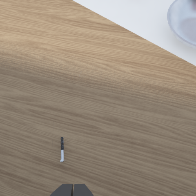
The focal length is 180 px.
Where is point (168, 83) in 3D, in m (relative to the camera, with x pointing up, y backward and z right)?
(0.019, -0.249, 0.097)

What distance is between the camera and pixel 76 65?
0.27 m

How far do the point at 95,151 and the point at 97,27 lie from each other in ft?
0.65

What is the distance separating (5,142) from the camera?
8.79 inches

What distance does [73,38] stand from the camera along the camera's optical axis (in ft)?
0.94

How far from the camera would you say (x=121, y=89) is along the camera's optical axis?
9.76 inches

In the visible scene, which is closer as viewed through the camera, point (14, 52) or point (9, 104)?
point (9, 104)

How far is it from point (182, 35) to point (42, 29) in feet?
0.74

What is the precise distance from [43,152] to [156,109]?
0.15 m

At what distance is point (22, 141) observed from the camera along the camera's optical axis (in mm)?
223

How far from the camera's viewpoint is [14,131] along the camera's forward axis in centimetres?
22.8

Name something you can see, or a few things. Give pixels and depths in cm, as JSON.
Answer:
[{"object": "bolt", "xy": [62, 150], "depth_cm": 21.3}]

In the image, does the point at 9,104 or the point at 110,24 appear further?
the point at 110,24

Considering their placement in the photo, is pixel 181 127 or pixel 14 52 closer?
pixel 181 127

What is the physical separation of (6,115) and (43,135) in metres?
0.06

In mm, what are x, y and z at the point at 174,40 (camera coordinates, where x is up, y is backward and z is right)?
(88, -277, 117)

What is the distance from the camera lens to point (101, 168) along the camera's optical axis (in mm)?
208

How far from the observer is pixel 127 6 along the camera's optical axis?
0.31 m
